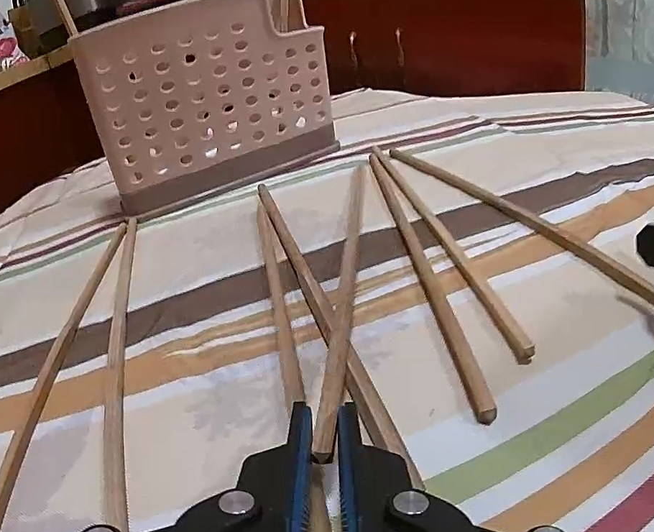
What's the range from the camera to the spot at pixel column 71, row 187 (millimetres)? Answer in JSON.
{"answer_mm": 460}
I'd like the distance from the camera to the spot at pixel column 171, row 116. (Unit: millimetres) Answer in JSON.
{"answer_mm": 284}
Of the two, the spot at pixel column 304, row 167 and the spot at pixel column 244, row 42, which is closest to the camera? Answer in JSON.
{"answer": "spot at pixel column 244, row 42"}
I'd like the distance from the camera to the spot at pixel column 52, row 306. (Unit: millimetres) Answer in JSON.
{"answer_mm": 231}
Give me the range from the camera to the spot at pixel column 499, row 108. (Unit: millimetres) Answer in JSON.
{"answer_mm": 434}
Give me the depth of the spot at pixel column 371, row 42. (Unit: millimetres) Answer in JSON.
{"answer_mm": 692}
